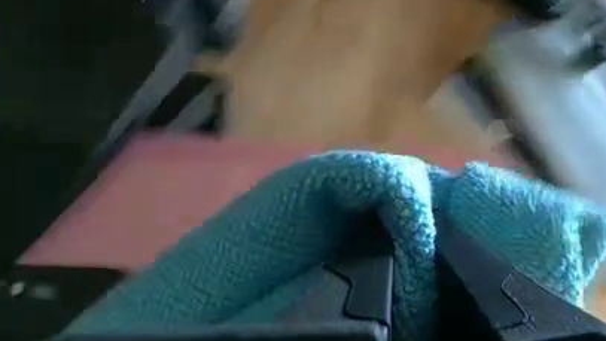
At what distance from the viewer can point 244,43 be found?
12.95 inches

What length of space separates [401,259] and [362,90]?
0.896 ft

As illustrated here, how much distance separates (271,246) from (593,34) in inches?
17.13

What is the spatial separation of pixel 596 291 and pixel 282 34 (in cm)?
29.6

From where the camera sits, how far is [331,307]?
0.212 ft

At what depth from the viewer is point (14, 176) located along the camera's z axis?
0.419 ft

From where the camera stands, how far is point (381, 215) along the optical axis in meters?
0.09

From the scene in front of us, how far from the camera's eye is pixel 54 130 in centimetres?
12.7

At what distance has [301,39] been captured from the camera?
0.34m

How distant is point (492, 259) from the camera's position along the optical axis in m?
0.08

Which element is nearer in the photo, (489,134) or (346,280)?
(346,280)

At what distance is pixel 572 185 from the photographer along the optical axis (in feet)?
1.10

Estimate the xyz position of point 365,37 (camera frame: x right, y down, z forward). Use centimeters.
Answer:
(4.8, -10.1, 35.9)

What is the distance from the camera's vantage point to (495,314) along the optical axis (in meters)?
0.06

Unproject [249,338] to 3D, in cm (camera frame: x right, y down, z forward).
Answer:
(-0.4, 1.2, 3.6)

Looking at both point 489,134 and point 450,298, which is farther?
point 489,134

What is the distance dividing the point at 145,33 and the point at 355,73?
0.23 meters

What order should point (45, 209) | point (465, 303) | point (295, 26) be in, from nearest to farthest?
point (465, 303) → point (45, 209) → point (295, 26)

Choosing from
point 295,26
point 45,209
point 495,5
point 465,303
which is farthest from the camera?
point 495,5

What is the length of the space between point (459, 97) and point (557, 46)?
111 millimetres

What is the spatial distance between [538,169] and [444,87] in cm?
9.5

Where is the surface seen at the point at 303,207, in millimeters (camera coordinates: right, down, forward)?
(0, 7, 94)

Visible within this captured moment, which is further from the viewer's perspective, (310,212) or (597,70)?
(597,70)
